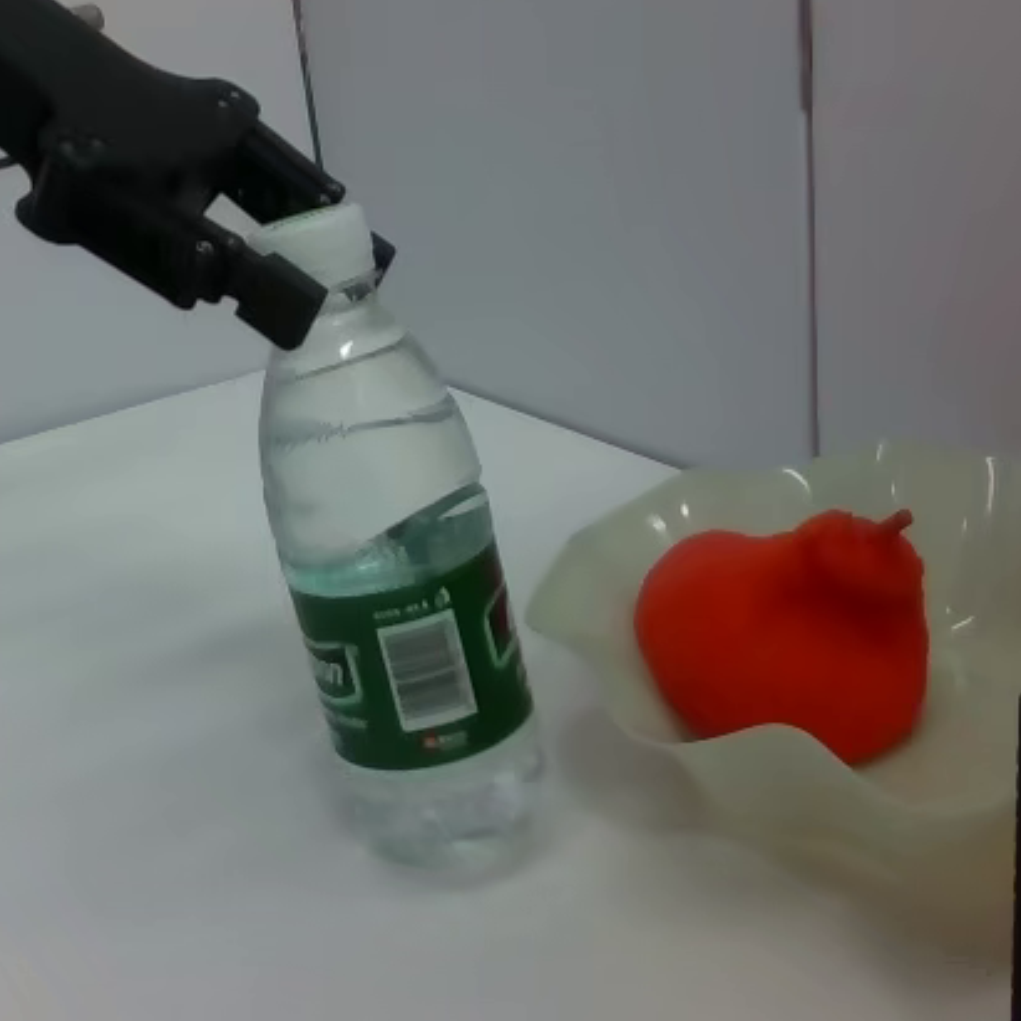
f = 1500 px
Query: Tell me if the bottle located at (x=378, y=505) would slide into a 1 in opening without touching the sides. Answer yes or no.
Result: No
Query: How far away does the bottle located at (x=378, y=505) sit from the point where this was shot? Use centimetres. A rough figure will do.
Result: Around 41 cm
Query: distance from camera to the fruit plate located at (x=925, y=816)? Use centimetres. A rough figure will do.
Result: Around 36 cm
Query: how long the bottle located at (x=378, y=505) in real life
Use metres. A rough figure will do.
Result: Around 0.19 m
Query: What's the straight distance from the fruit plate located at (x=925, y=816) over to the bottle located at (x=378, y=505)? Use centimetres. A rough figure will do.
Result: Around 16 cm
